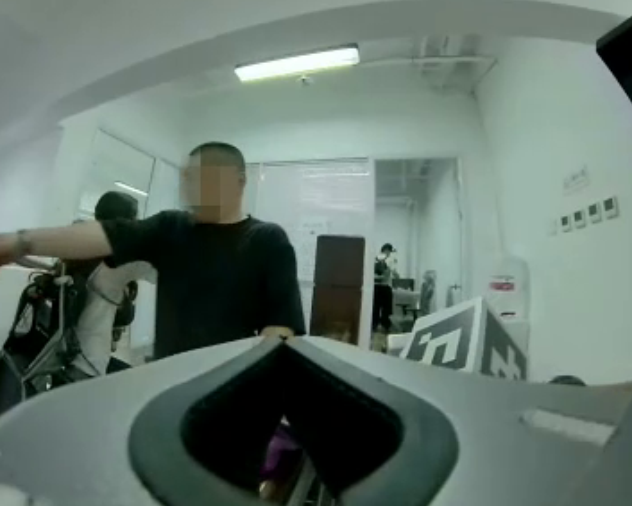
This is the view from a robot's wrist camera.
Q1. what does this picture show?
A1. it's a wide-angle view of a white room where a person in a black t-shirt reaches out to the side behind a grey piece of equipment, with other people in the background.

Q2. Depth to the point at (416, 65), please. (in feet) Just the number.
A2. 8.1

Q3. If you stretched a string from the point at (496, 129) straight to the point at (63, 59), how long would it be (feet)? Just the number.
A3. 12.1

Q4. From where this photo was taken, how far away is the point near (222, 276) (feet)? Just the number.
A4. 2.3

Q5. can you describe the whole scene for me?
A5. a person in a black t-shirt stands in a white-walled room with one arm stretched out to the left, and their face is blurred out. behind them are someone in a light top, some dark equipment, and a doorway with another person in the next room. a grey surface with a dark-rimmed opening fills the foreground, and a box with black and white marker patterns sits on the right.

